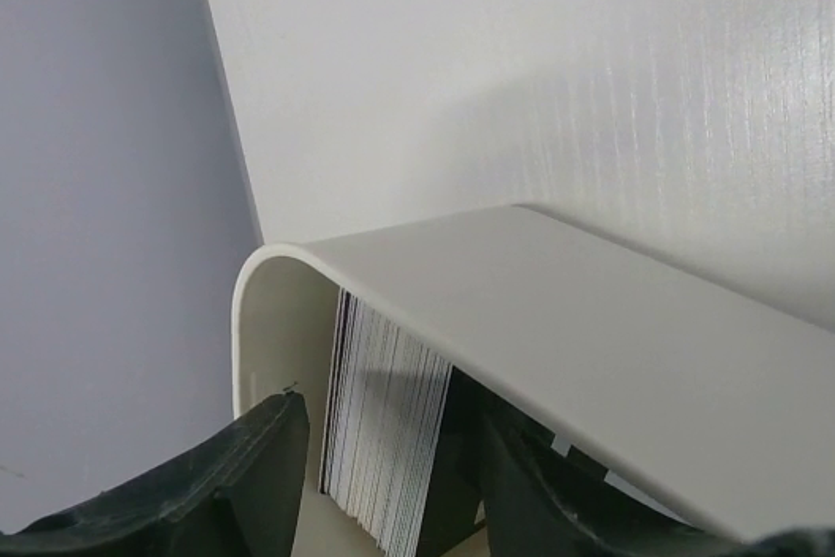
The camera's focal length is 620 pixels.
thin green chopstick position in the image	Thin green chopstick not visible.
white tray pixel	608,318
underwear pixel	No underwear visible.
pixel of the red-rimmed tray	Not in frame.
